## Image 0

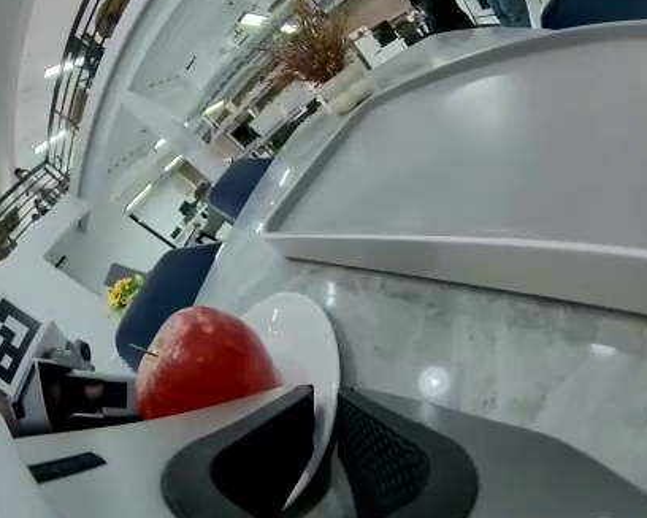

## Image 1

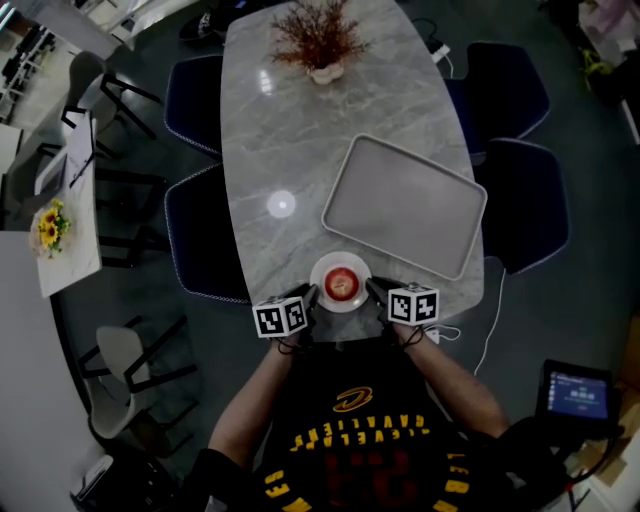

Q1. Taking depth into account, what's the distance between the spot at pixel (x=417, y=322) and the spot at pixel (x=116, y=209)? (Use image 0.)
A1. 6.758 meters

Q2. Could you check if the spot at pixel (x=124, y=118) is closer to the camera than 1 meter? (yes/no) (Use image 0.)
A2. no

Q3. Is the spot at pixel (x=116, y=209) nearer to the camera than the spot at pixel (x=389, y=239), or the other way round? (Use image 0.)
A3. the spot at pixel (x=389, y=239)

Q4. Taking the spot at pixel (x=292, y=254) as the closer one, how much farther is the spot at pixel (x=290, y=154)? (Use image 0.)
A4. 0.405 meters

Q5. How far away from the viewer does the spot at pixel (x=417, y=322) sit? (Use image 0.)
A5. 0.108 meters

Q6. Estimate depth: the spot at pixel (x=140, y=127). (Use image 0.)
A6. 3.411 meters

